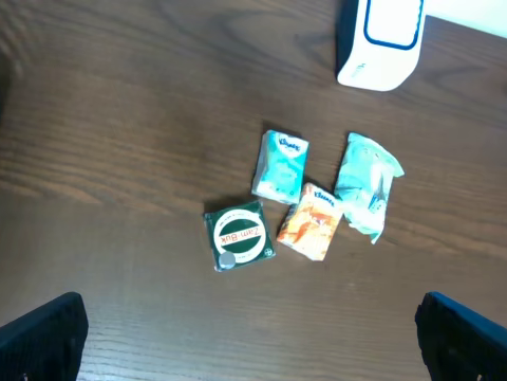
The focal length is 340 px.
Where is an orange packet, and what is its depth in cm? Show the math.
Position in the image: (313, 218)
Edges: (298, 251), (327, 191)
Size in pixels = √((327 − 298)² + (251 − 191)²) = 67 px
Actual size ≈ 7.4 cm
Depth = focal length × actual size ÷ size in pixels = 340 × 7.4 ÷ 67 = 37.6 cm
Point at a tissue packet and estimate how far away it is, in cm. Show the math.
Position in the image: (369, 168)
Edges: (338, 178), (388, 197)
Size in pixels = √((388 − 338)² + (197 − 178)²) = 53 px
Actual size ≈ 6.0 cm
Depth = focal length × actual size ÷ size in pixels = 340 × 6.0 ÷ 53 = 38.5 cm
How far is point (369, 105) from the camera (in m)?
0.459
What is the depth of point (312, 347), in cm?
38.1
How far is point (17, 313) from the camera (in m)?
0.325
